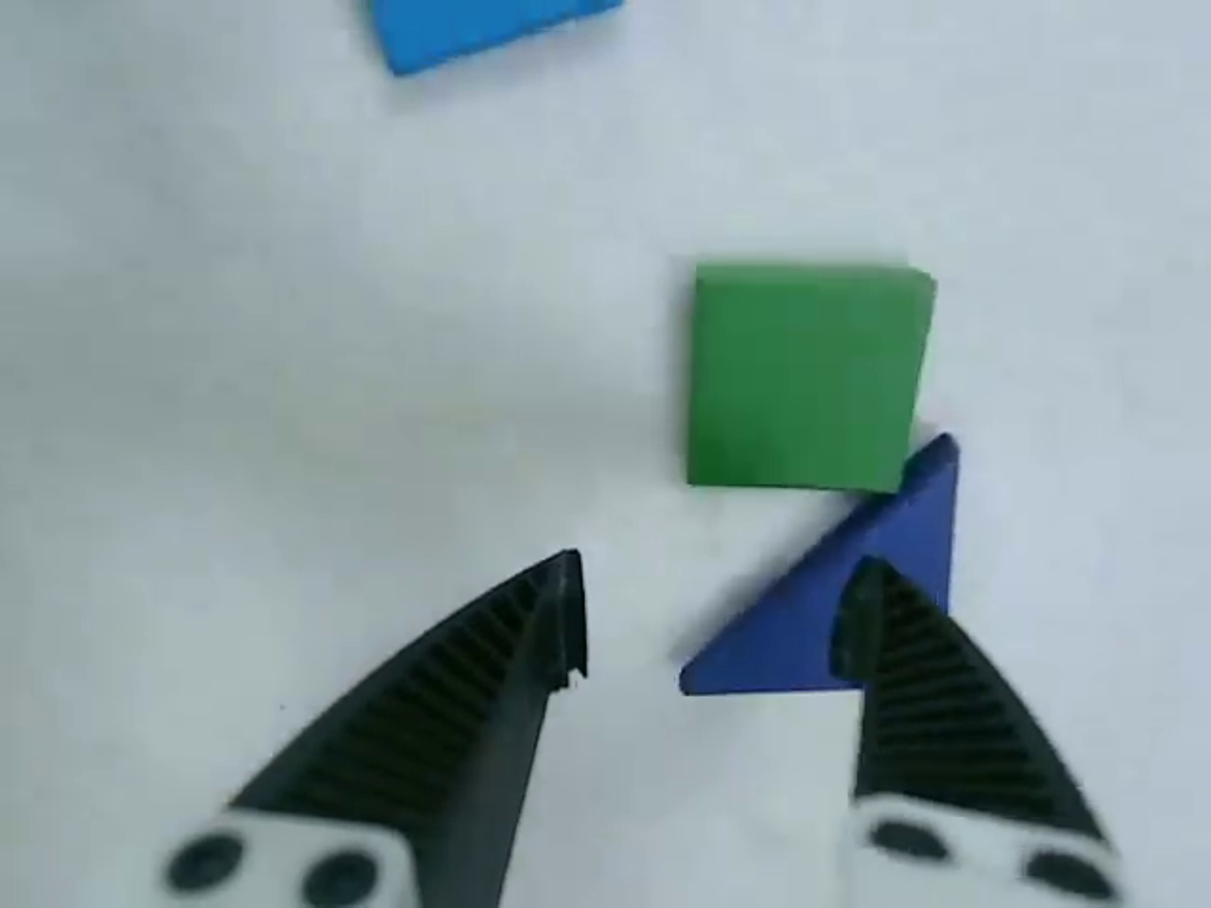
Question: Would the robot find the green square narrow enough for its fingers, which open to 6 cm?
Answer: yes

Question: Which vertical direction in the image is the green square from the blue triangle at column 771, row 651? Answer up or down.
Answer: up

